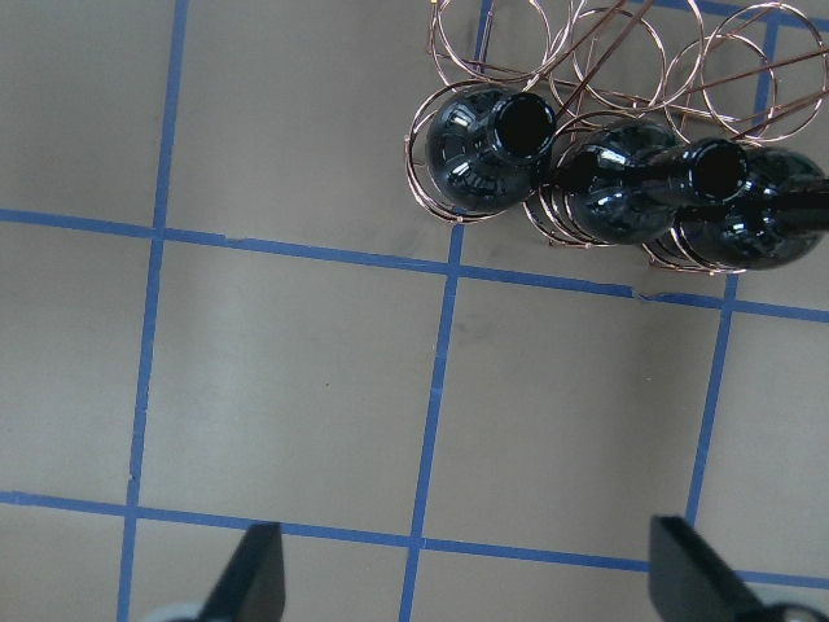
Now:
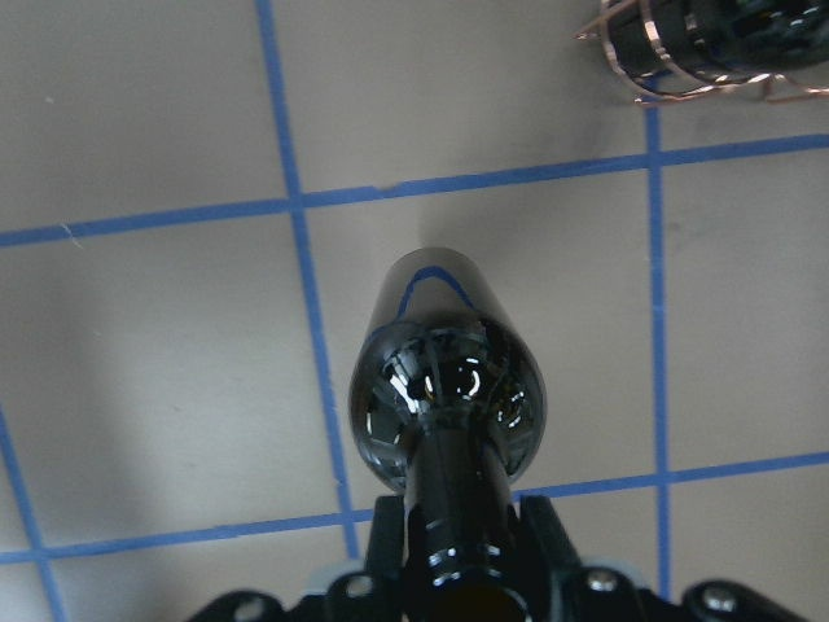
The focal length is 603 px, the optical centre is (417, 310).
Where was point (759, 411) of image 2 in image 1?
[509, 504]
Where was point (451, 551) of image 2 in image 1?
moved
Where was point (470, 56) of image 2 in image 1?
[322, 155]
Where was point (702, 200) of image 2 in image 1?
[486, 311]
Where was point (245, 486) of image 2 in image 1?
[52, 461]
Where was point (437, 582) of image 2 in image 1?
moved
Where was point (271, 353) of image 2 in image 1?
[105, 350]
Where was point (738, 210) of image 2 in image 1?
[515, 327]
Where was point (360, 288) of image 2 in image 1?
[193, 314]
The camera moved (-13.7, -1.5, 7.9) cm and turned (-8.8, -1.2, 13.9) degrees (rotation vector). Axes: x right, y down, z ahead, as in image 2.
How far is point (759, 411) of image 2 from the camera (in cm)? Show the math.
Match in image 1: (509, 504)
Lens distortion: small
Corrected for the turn = (509, 504) rotated by (8.8, 1.2, -13.9) degrees = (550, 379)
Shift in x = 550 - 759 = -209 px
Pixels from centre = 550 - 417 = 133 px
Depth = (focal length * move right - pixels from centre * move ahead) / shift = (603 * (-13.7) - 133 * 7.9) / (-209) = (-8261.1 - 1050.7) / (-209) = -9311.8 / (-209) = 44.6 cm
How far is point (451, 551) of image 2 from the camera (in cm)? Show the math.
Match in image 1: it moved, so can't triangulate
Depth by eye ≈ 12.6 cm
